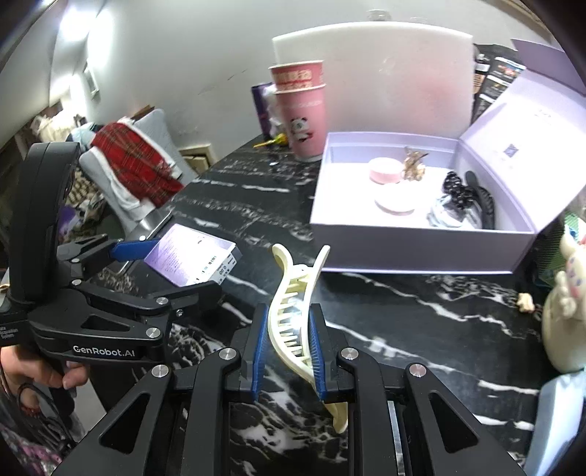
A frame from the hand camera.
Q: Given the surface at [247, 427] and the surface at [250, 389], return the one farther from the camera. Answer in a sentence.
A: Depth comparison of the surface at [247, 427] and the surface at [250, 389]: the farther is the surface at [247, 427].
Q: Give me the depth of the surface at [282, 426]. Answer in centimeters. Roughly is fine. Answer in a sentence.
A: From the look of it, the surface at [282, 426] is 12 cm from the camera.
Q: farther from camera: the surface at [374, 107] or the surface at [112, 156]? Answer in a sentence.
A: Of the surface at [374, 107] and the surface at [112, 156], the more distant from the viewpoint is the surface at [112, 156].
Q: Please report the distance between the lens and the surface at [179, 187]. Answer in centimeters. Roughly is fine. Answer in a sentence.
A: Measured from the camera, the surface at [179, 187] is 88 cm away.
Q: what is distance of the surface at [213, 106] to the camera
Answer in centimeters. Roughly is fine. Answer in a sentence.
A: Along the camera's viewing axis, the surface at [213, 106] is 74 cm out.
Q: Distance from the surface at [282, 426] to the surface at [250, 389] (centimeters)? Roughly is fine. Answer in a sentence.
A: distance from the surface at [250, 389] to the surface at [282, 426] is roughly 10 cm
